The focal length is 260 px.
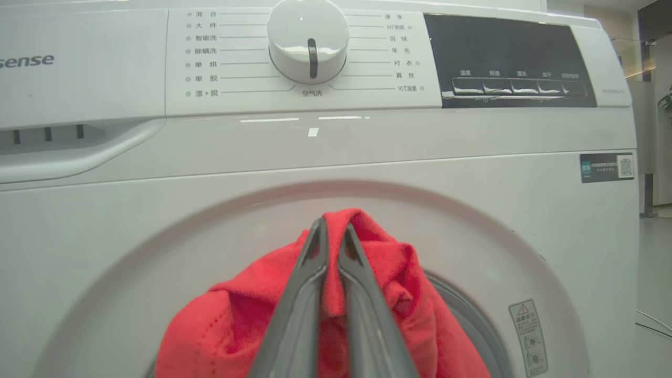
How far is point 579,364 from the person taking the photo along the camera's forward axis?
0.18 meters

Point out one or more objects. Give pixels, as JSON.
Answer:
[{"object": "dial", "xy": [308, 39]}]
